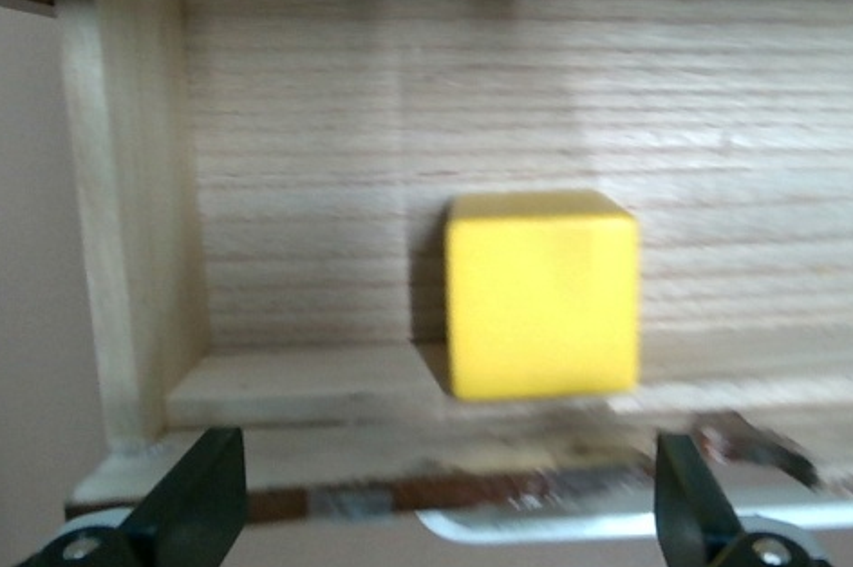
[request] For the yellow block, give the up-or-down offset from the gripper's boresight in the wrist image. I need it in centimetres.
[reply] up: 3.3 centimeters
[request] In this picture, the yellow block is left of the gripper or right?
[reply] right
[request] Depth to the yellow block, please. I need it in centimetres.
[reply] approximately 17.8 centimeters
